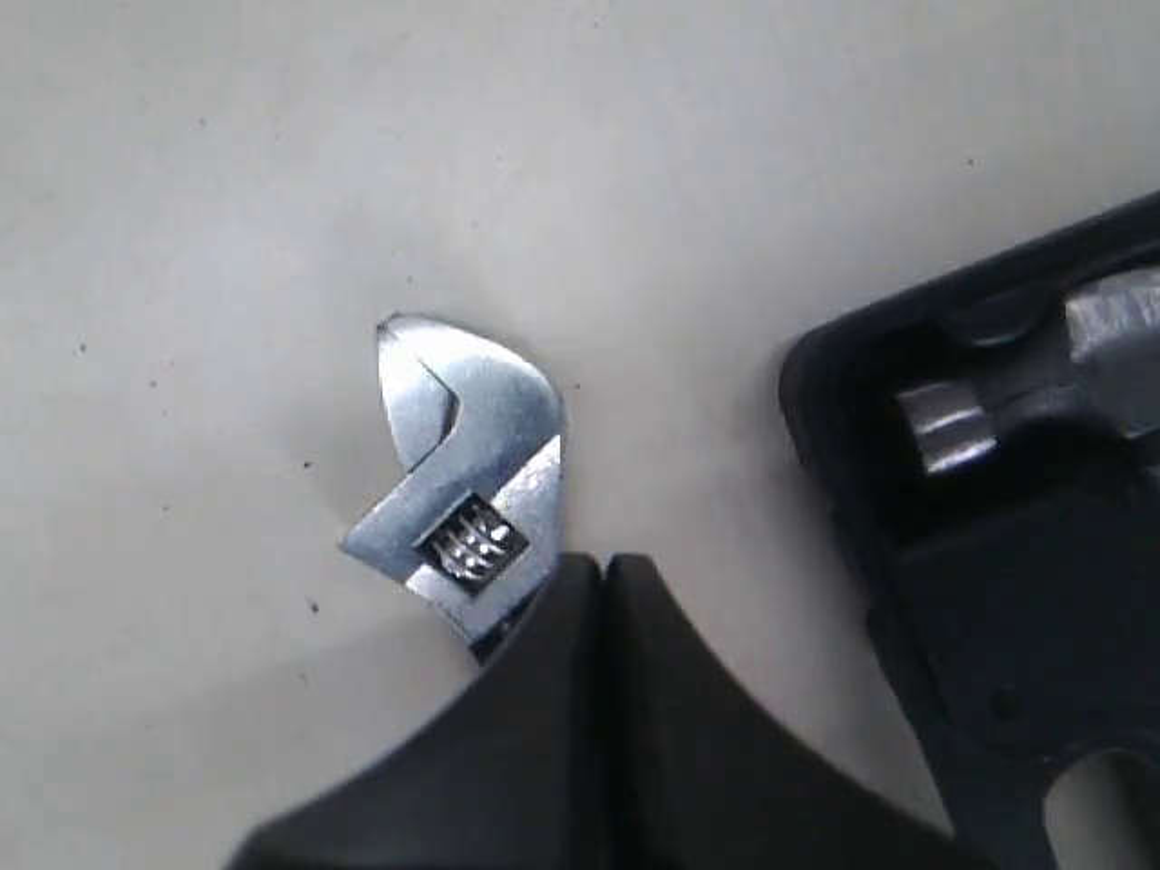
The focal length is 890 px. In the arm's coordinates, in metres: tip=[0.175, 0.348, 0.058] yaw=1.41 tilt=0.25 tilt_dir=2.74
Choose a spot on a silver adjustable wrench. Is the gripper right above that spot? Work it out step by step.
Silver adjustable wrench: pixel (461, 473)
Where the gripper would land: (563, 530)
Offset right in the picture ≈ -0.020 m
Offset up in the picture ≈ 0.011 m
Picture right, in the arm's axes = (cos(yaw), sin(yaw)) = (cos(1.41), sin(1.41)) = (0.160, 0.987)
Picture up, in the arm's axes = (-sin(yaw), cos(yaw)) = (-0.987, 0.160)
Move = offset right × picture right + offset up × picture up = -0.020 × (0.160, 0.987) + 0.011 × (-0.987, 0.160) = (-0.014, -0.018) m
New position = tip + move = (0.175, 0.348) + (-0.014, -0.018) = (0.161, 0.330) m
Length of the move = √((-0.014)² + (-0.018)²) = 0.023 m
Lined up (within 0.02 m)? 0.023 ≥ 0.02, so no
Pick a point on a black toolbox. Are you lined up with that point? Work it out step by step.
Black toolbox: pixel (1015, 599)
Where the gripper would land: (563, 530)
Offset right in the picture ≈ 0.077 m
Offset up in the picture ≈ -0.005 m
Picture right, in the arm's axes = (cos(yaw), sin(yaw)) = (cos(1.41), sin(1.41)) = (0.160, 0.987)
Picture up, in the arm's axes = (-sin(yaw), cos(yaw)) = (-0.987, 0.160)
Move = offset right × picture right + offset up × picture up = 0.077 × (0.160, 0.987) + (-0.005) × (-0.987, 0.160) = (0.017, 0.075) m
New position = tip + move = (0.175, 0.348) + (0.017, 0.075) = (0.192, 0.423) m
Length of the move = √(0.017² + 0.075²) = 0.077 m
Lined up (within 0.02 m)? 0.077 ≥ 0.02, so no
